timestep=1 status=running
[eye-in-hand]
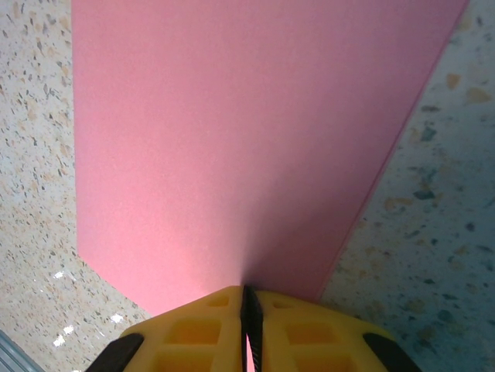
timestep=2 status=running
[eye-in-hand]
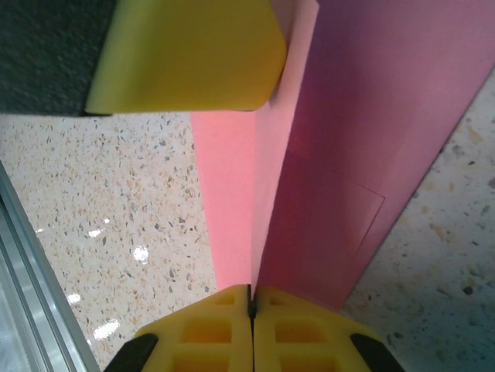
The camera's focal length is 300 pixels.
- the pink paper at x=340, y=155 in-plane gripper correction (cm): right: 2.6; up: 4.1
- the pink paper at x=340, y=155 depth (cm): 9.2
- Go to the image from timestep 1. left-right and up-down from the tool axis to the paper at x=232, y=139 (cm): left: 0.6; up: 4.9
